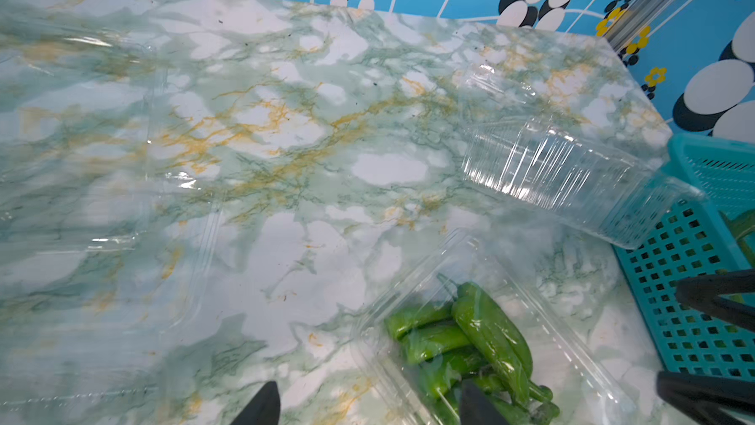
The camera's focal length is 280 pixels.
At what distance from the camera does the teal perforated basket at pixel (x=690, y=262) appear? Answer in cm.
26.3 cm
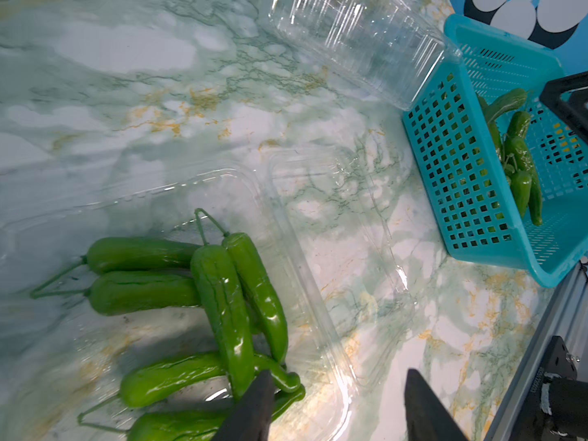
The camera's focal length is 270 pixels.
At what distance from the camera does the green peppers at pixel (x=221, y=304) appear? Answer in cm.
16.3 cm
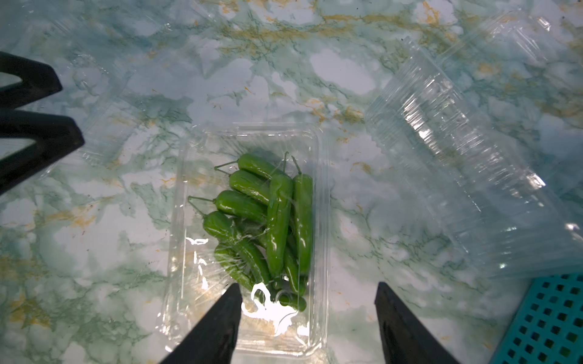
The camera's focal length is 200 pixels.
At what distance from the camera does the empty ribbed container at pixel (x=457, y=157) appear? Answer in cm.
22.5 cm
